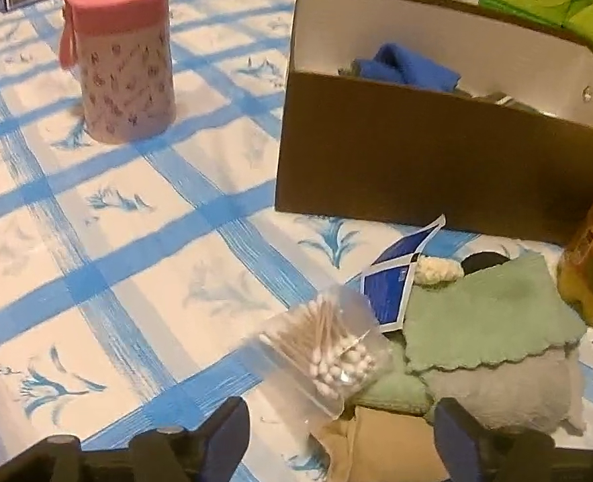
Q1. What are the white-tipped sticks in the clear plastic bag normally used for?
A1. Cleaning or applying small amounts of liquid

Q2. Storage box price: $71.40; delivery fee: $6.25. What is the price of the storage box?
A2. $71.40

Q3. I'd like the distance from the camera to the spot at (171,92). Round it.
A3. 44 cm.

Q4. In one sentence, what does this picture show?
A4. A robot gripper's view of a table with a bag of cotton swabs, a pile of folded cloths, an open brown box and a pink-lidded canister.

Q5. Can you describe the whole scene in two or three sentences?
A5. A table is covered with a white cloth that has blue stripes and blue plant designs. An open brown box with a blue cloth inside stands behind a pile of green, grey and tan cloths, a blue and white packet and a clear bag of cotton swabs. A patterned canister with a pink lid stands to the left, and two dark gripper fingers show at the bottom.

